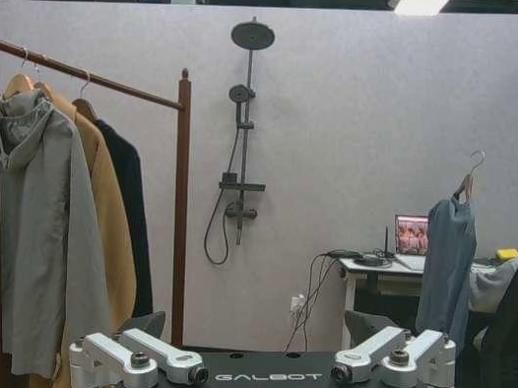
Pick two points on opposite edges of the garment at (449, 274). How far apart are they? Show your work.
Actual span ≈ 15.1 cm
Opposite edges: (425, 271), (468, 277)
Span in pixels = √((468 - 425)² + (277 - 271)²) = 43 px
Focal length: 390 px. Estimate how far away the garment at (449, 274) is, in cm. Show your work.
Depth = focal length × actual span / span in pixels = 390 × 15.1 / 43 = 137.0 cm
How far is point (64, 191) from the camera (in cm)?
89.2
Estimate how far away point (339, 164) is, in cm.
238.1
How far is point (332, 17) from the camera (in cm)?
227.9
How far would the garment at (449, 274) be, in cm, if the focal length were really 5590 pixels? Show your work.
Depth = focal length × actual span / span in pixels = 5590 × 15.1 / 43 = 1963.0 cm
